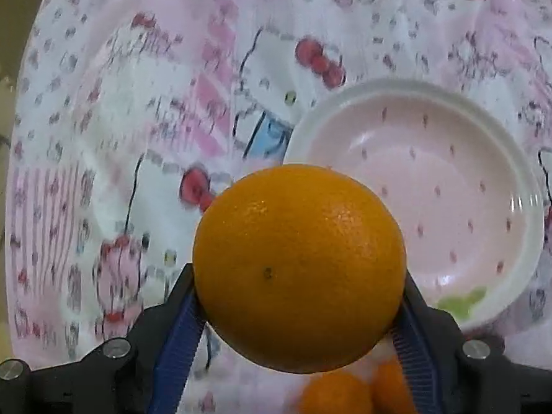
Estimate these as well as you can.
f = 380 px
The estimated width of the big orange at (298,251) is 5.6 centimeters.
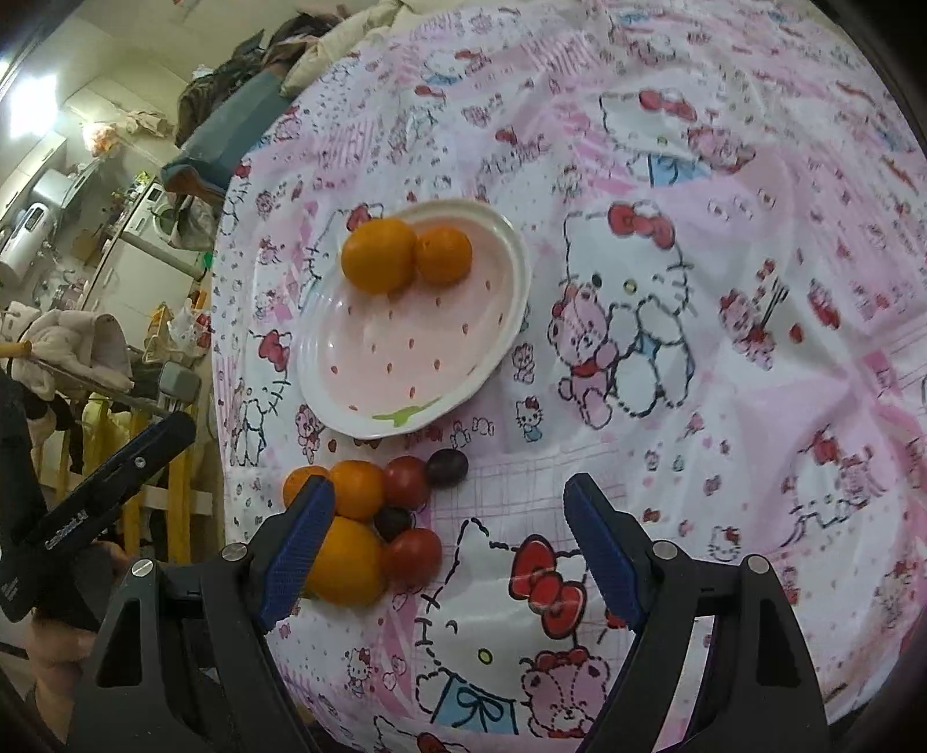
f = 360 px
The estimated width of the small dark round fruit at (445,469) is 2.5 centimeters.
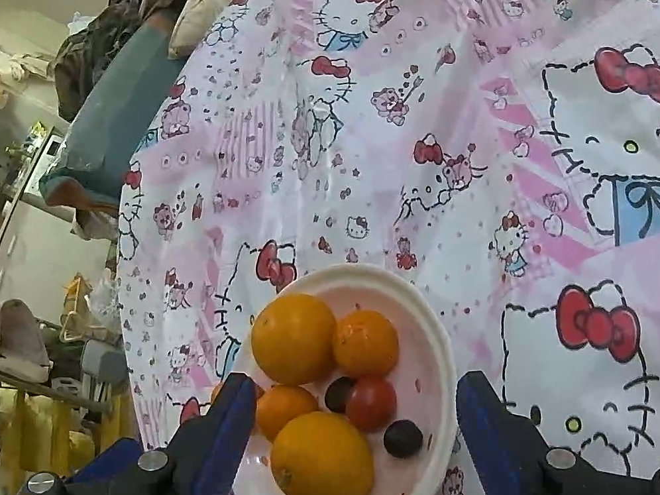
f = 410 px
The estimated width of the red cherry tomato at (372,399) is 3.0 centimeters.
